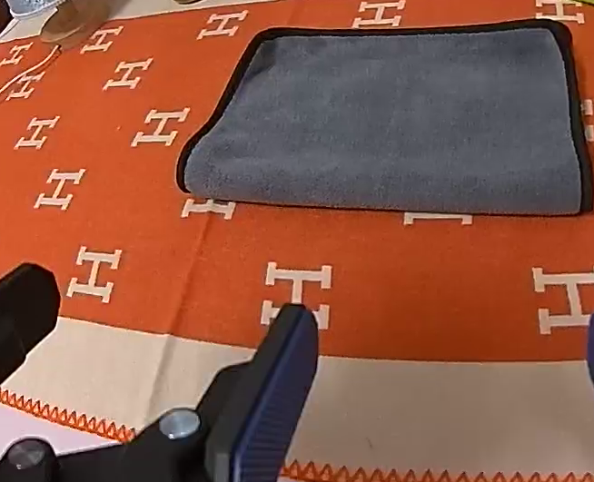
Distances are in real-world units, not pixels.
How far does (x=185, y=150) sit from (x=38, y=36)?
45.1 cm

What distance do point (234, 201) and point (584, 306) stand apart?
25.5 centimetres

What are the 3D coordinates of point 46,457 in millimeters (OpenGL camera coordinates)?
(-43, -35, -80)

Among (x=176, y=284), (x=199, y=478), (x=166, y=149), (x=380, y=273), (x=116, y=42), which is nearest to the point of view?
(x=199, y=478)

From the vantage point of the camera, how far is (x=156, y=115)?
50.8 centimetres

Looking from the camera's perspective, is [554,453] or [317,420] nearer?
[554,453]

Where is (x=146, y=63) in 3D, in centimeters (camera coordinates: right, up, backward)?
(-17.0, 18.2, -56.6)

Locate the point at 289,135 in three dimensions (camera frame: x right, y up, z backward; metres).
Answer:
(-0.007, 0.081, -0.428)

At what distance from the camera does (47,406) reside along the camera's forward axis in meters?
0.37

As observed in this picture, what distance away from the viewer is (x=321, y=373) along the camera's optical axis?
33.1 centimetres

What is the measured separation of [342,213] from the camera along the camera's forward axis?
388mm

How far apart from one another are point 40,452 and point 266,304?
0.943ft

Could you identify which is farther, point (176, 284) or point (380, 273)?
point (176, 284)

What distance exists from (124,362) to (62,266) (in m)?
0.12

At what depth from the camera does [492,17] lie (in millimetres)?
461

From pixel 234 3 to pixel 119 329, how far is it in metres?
0.38

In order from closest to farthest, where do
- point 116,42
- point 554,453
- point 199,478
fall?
point 199,478, point 554,453, point 116,42

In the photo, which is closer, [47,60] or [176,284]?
[176,284]

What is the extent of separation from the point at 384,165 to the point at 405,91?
0.09 meters

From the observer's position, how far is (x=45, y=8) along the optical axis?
0.57 metres

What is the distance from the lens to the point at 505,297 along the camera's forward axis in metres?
0.32

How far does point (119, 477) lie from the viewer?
7.9cm

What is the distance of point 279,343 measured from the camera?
0.11 metres
